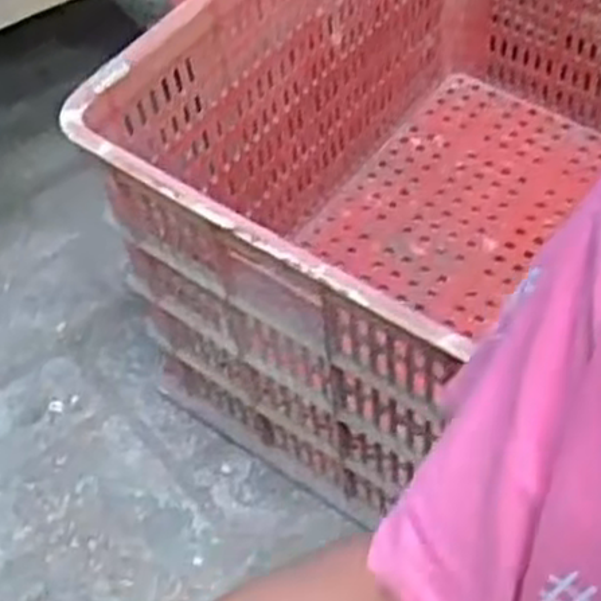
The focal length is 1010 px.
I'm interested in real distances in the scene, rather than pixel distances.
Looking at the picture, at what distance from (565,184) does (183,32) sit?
22.36 inches

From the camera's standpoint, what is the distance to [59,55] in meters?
1.430

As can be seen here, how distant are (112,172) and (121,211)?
0.058 metres

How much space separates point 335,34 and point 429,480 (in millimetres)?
750

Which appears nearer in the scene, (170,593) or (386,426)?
(386,426)

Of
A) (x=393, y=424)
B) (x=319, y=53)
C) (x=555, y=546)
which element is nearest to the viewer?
(x=555, y=546)

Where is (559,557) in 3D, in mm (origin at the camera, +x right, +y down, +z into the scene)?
(82, 81, 322)

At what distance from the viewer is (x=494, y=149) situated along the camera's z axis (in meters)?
1.259

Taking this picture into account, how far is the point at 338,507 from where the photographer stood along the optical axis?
984mm

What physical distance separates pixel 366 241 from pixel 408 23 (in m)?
0.265

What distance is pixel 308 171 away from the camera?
1.137 metres

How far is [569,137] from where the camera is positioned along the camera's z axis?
1.246 m

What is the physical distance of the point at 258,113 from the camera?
3.271ft

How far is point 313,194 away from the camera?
1.166m

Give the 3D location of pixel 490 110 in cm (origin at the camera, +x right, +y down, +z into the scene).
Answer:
(24.7, -24.7, 130.0)

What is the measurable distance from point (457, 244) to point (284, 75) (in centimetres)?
29.9

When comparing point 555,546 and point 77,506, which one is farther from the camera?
point 77,506

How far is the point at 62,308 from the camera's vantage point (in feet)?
3.852

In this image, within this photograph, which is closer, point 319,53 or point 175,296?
point 175,296

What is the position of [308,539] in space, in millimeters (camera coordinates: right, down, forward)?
(8, 225, 970)

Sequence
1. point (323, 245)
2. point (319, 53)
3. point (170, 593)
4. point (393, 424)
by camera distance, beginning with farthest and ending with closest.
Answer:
point (323, 245) → point (319, 53) → point (170, 593) → point (393, 424)

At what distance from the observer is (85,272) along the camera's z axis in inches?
46.40

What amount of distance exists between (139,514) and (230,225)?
41.3 cm
